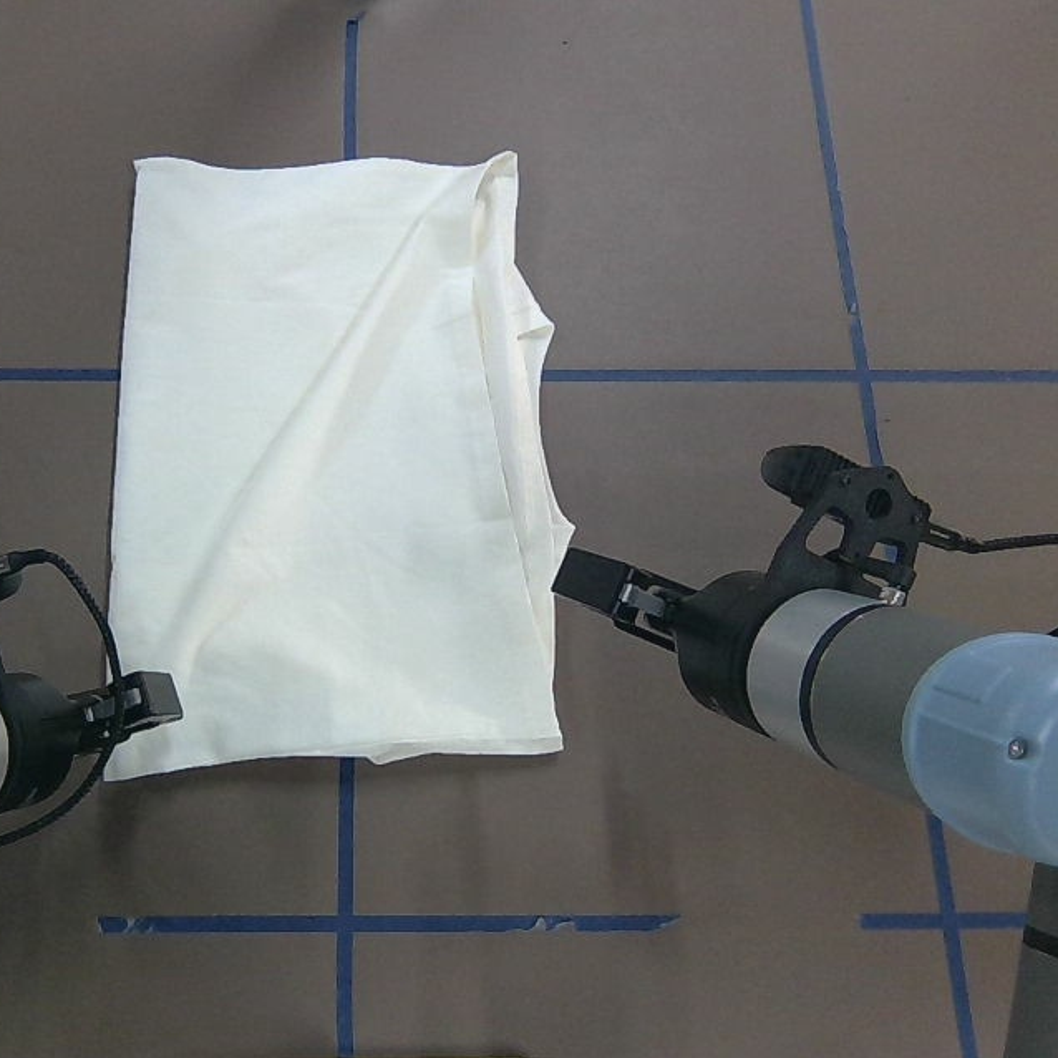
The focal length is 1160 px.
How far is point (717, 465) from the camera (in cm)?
87.5
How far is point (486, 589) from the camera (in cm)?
82.8
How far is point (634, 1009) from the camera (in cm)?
74.1
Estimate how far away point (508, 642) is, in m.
0.81
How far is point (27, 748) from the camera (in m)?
0.60
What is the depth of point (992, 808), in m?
0.40
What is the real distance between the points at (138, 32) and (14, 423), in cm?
38.6
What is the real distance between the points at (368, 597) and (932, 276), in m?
0.53
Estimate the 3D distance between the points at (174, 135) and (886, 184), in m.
0.60
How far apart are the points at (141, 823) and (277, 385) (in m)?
0.33
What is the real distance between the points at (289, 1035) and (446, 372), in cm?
48.1
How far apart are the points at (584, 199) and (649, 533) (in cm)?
29.5
